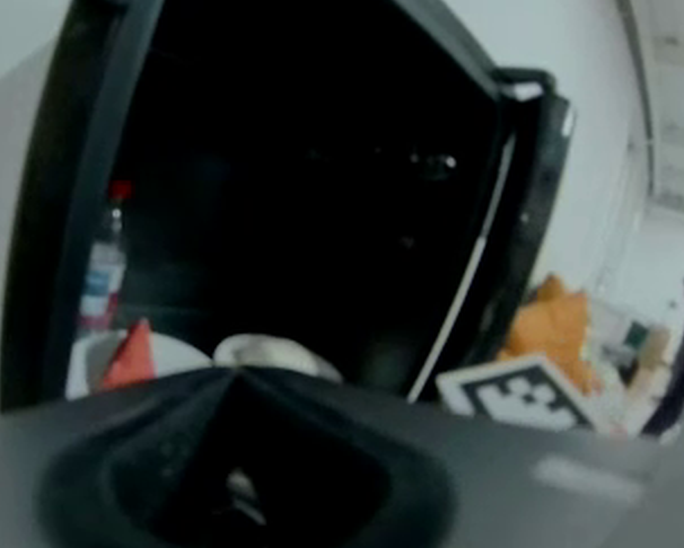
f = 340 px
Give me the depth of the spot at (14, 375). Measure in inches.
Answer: 4.4 inches.
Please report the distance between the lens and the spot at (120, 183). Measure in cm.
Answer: 32.8 centimetres.
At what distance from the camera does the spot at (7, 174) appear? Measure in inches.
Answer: 11.4 inches.
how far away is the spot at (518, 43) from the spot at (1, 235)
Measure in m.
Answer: 1.406 metres.
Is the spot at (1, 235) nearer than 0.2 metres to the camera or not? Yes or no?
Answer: No.
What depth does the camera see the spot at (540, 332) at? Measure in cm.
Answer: 136.0 centimetres.
